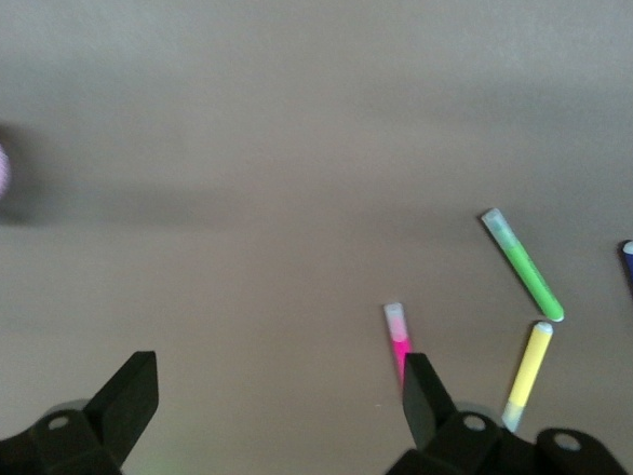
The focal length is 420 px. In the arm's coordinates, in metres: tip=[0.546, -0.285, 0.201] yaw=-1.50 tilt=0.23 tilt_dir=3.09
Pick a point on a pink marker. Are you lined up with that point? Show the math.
Pink marker: at (393, 310)
Spot straight below the gripper: (301, 218)
Error right in the picture ≈ 0.085 m
Error up in the picture ≈ -0.092 m
Picture right, in the arm's axes = (cos(yaw), sin(yaw)) = (cos(-1.50), sin(-1.50)) = (0.071, -0.997)
Picture up, in the arm's axes = (-sin(yaw), cos(yaw)) = (0.997, 0.071)
Move = error right × picture right + error up × picture up = 0.085 × (0.071, -0.997) + (-0.092) × (0.997, 0.071) = (-0.086, -0.091) m
Goal = tip + move = (0.546, -0.285) + (-0.086, -0.091) = (0.460, -0.376) m
Distance to move = √((-0.086)² + (-0.091)²) = 0.125 m
Lined up (within 0.02 m)? 0.125 ≥ 0.02, so no
